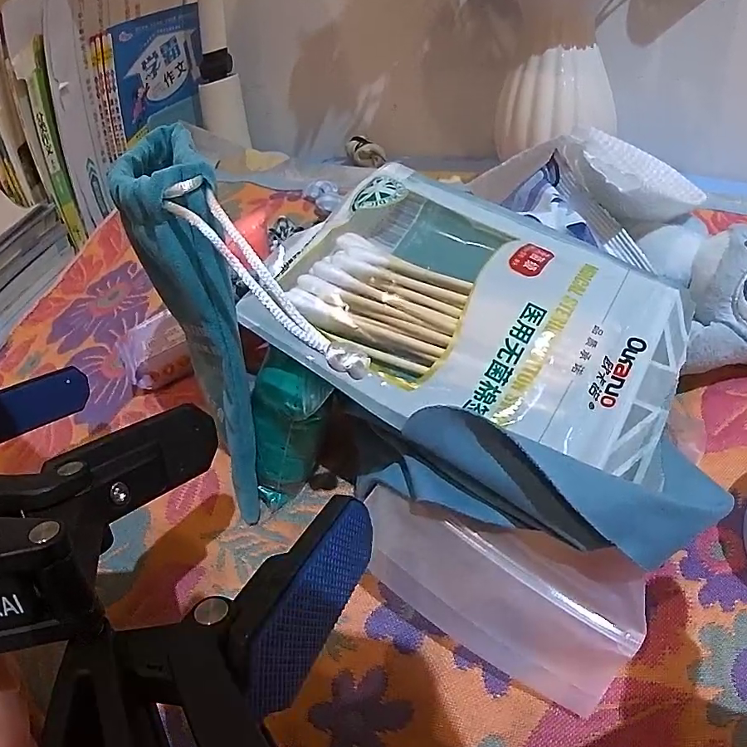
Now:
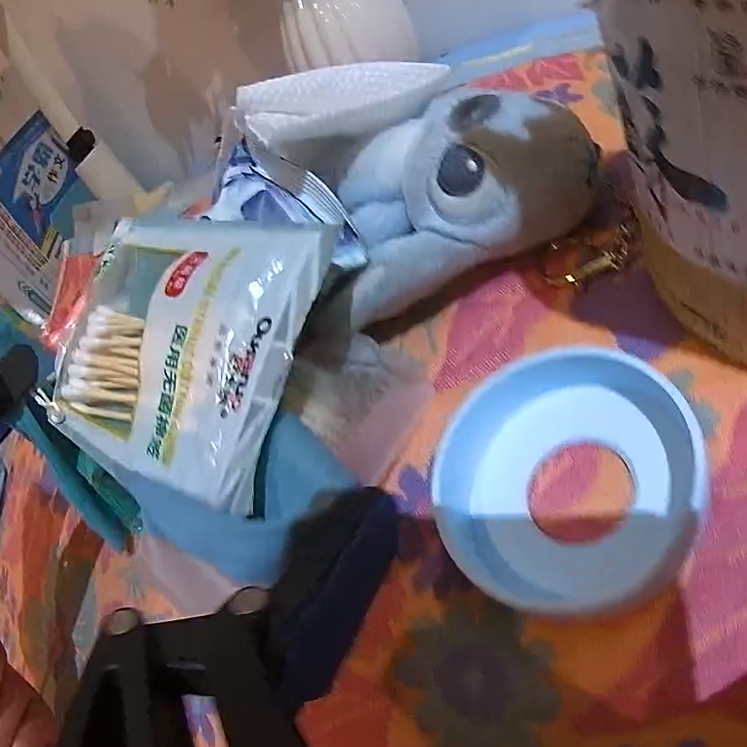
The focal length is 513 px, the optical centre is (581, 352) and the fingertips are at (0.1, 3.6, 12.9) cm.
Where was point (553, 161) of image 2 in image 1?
out of view
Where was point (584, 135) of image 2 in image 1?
out of view
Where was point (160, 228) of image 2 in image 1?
[463, 200]
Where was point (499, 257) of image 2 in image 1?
out of view
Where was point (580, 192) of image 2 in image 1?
out of view
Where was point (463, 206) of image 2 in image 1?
out of view
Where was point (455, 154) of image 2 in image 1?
out of view
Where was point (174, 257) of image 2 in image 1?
[504, 238]
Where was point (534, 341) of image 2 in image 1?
out of view
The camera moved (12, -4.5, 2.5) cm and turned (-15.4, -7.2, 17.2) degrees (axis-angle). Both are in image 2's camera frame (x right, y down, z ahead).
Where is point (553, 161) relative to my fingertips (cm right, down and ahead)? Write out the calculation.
Match in image 1: out of view, so can't triangulate
Estimated depth ≈ 15.9 cm
Right of the camera ≈ -0.9 cm
Down from the camera ≈ -6.2 cm
From the fingertips = (right, down, depth) − fingertips = (-0.9, -6.2, 15.9) − (0.1, 3.6, 12.9) = (-1.0, -9.8, 3.0) cm
Between the fingers? no
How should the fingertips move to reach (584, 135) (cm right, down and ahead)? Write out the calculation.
Match in image 1: out of view, so can't triangulate
Estimated depth ≈ 16.8 cm
Right of the camera ≈ 0.1 cm
Down from the camera ≈ -7.6 cm
From the fingertips = (right, down, depth) − fingertips = (0.1, -7.6, 16.8) − (0.1, 3.6, 12.9) = (0.0, -11.2, 3.9) cm
Between the fingers? no
